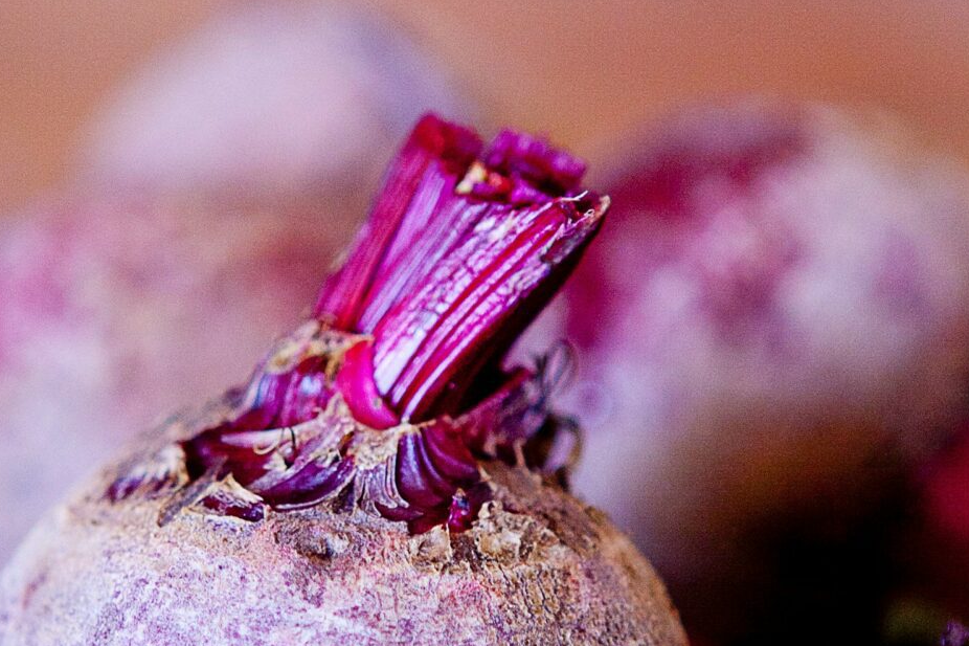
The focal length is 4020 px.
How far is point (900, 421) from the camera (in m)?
0.555
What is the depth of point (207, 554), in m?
0.413
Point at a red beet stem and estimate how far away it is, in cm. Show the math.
Location: (453, 265)
Edge pixels: (357, 406), (537, 141)
Apparent size = √((537 − 357)² + (406 − 141)²) = 320 px
Real size ≈ 3.3 cm
Distance = focal length × real size / apparent size = 4020 × 3.3 / 320 = 41.5 cm
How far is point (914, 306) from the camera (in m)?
0.556
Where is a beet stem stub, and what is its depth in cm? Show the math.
Location: (415, 337)
Edge pixels: (288, 504), (555, 150)
Apparent size = √((555 − 288)² + (504 − 150)²) = 443 px
Real size ≈ 4.6 cm
Distance = focal length × real size / apparent size = 4020 × 4.6 / 443 = 41.7 cm
